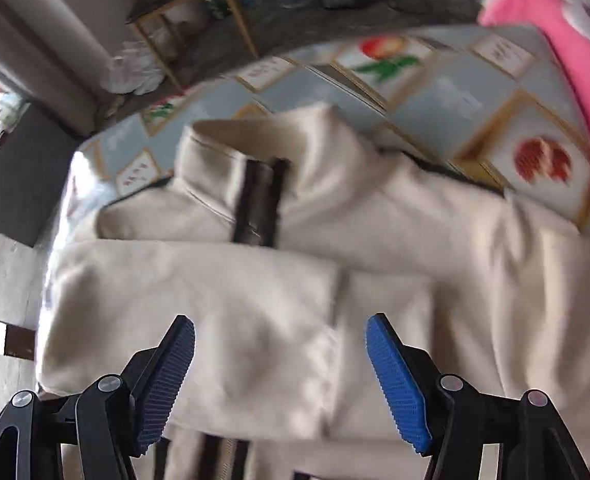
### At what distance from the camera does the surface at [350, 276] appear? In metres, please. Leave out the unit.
0.217

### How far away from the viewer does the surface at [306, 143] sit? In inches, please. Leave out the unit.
10.7

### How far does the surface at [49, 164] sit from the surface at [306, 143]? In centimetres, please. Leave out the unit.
130.6

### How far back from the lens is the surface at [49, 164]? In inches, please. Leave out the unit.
39.9

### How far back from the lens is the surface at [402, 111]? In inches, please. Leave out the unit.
11.0

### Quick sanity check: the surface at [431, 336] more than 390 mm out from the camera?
No

